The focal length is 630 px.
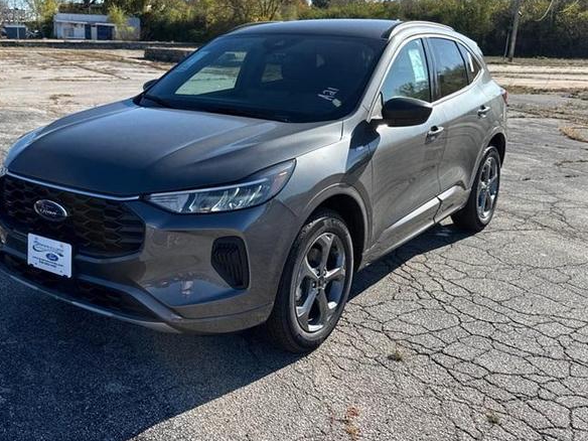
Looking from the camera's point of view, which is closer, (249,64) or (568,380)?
(568,380)

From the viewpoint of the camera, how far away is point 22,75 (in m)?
22.2

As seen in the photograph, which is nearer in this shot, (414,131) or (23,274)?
(23,274)

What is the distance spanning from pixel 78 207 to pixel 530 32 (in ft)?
210

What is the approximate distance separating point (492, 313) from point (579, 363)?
0.65 meters

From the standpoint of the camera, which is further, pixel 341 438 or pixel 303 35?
pixel 303 35

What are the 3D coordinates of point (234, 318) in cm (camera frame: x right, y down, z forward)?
(-29, 47, 304)

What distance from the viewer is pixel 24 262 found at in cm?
321

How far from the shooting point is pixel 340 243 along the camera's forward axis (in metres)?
3.60

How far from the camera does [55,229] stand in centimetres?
306

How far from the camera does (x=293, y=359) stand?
3.51 metres

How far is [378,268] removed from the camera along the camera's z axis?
4.86 m

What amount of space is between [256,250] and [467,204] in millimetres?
3053

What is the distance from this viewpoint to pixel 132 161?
9.86ft

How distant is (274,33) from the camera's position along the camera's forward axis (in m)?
4.53

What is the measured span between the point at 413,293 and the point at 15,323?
2591mm

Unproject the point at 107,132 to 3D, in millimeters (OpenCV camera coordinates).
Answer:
(-1048, -493, 3421)

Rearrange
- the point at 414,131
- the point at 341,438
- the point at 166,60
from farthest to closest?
the point at 166,60 → the point at 414,131 → the point at 341,438

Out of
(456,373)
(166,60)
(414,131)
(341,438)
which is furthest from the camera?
(166,60)

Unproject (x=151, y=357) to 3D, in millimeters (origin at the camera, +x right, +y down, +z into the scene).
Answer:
(-776, 744, 3418)

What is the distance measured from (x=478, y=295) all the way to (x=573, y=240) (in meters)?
1.75

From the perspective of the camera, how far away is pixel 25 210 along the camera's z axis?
10.5 ft

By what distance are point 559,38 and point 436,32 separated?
200 ft
